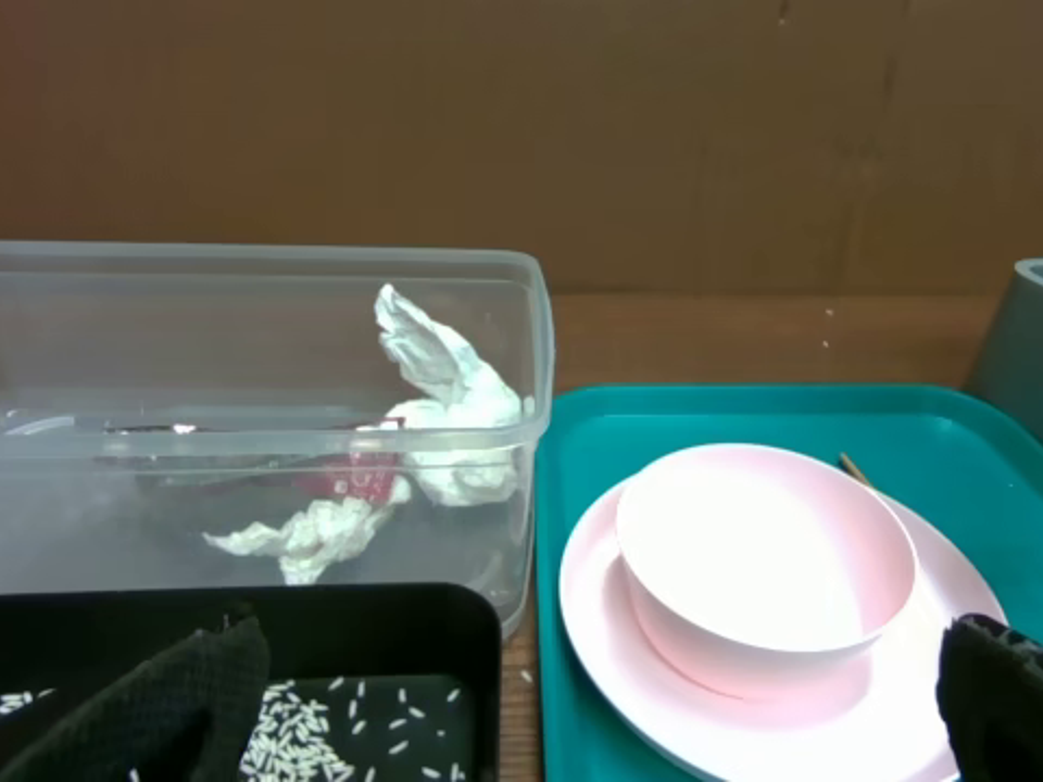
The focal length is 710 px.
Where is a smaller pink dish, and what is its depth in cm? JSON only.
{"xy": [770, 561], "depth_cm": 32.6}
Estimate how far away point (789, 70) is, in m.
0.551
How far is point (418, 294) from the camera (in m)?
0.395
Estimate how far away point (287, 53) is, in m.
0.511
